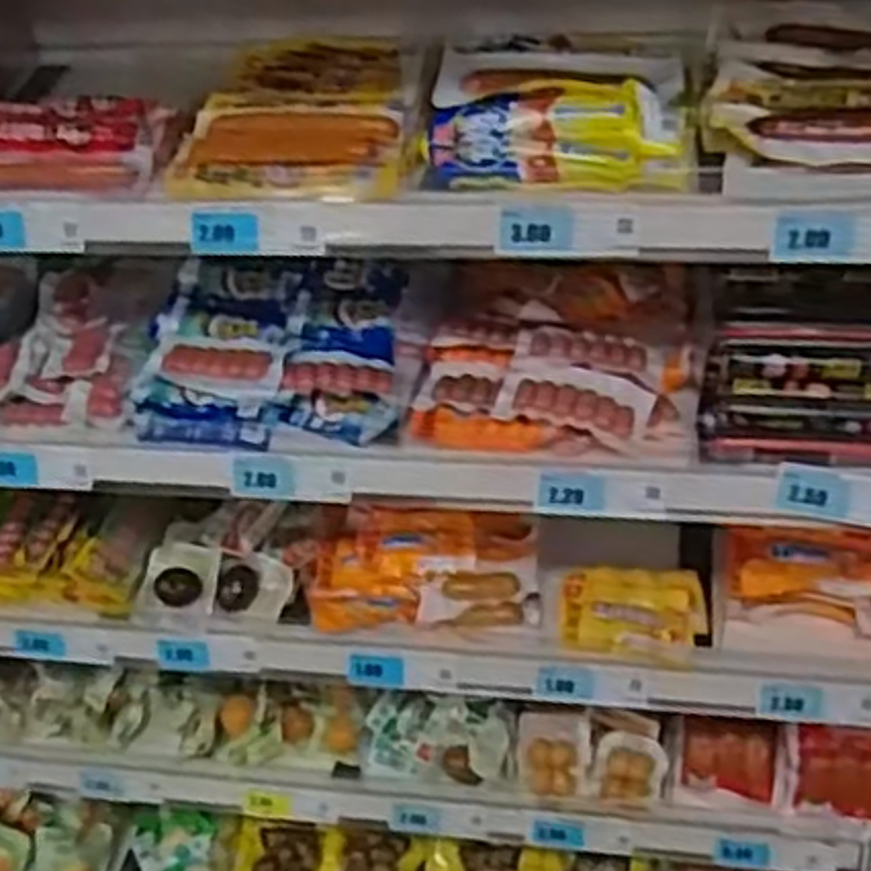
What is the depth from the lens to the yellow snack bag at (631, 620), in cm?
111.3
